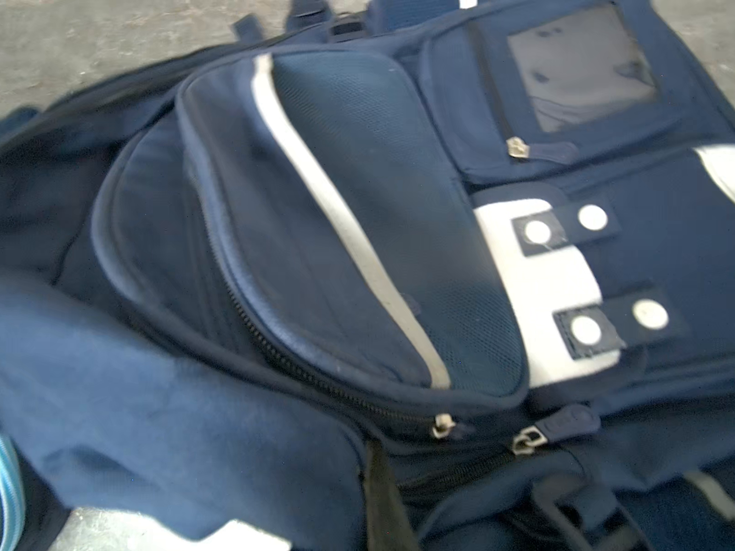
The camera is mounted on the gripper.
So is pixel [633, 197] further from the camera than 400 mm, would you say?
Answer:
No
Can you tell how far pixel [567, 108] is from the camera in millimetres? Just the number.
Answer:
210
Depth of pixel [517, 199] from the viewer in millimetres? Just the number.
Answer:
192
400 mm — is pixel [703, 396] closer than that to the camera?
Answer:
Yes
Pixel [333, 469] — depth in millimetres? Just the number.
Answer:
96
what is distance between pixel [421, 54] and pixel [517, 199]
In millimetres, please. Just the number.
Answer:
122
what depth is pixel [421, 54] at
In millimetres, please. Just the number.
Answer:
223
